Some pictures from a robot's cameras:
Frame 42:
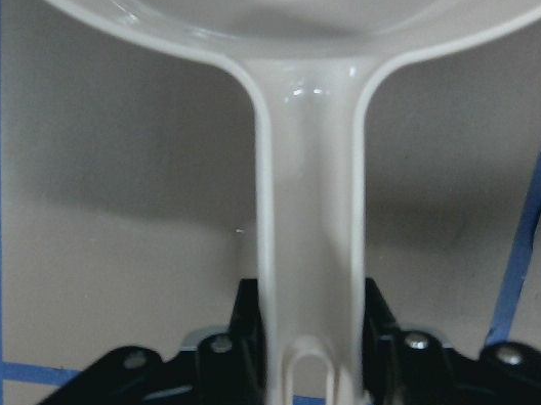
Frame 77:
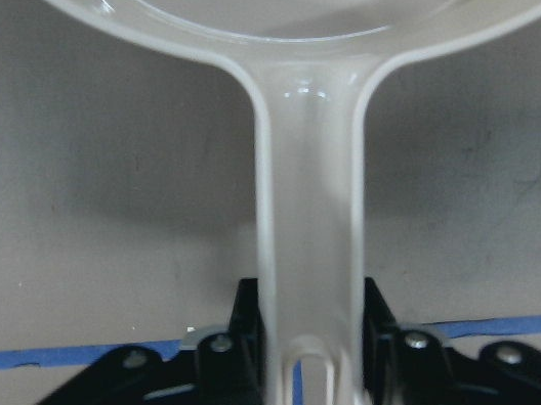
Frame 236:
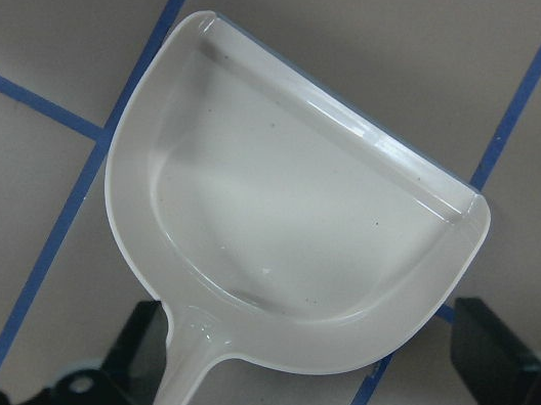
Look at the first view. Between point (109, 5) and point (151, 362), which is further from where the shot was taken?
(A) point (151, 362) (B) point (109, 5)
B
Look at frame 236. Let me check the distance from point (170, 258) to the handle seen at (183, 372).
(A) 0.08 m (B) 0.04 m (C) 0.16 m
A
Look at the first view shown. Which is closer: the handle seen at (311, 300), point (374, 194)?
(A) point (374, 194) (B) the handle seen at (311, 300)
B
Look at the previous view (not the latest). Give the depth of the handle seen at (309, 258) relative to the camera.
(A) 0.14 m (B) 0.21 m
A
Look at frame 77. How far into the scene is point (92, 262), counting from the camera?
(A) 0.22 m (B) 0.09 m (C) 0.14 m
A
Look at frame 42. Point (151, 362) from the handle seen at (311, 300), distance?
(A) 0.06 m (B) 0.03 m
A
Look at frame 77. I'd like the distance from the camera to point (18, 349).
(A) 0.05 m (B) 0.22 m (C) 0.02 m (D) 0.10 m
B
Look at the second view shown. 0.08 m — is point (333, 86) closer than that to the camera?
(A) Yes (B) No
B
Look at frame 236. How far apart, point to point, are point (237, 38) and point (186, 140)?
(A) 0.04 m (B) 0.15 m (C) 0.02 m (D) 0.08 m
D
